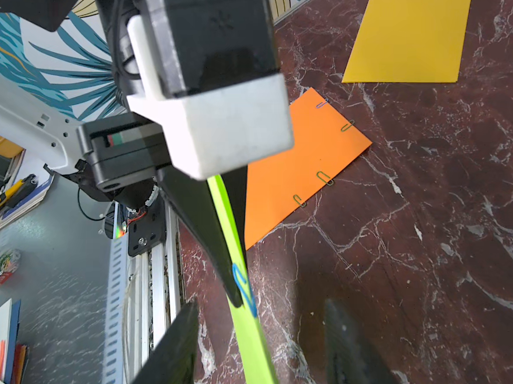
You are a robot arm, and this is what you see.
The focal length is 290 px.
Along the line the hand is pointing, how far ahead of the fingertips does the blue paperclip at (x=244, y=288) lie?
3.8 cm
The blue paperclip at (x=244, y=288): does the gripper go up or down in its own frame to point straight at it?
down
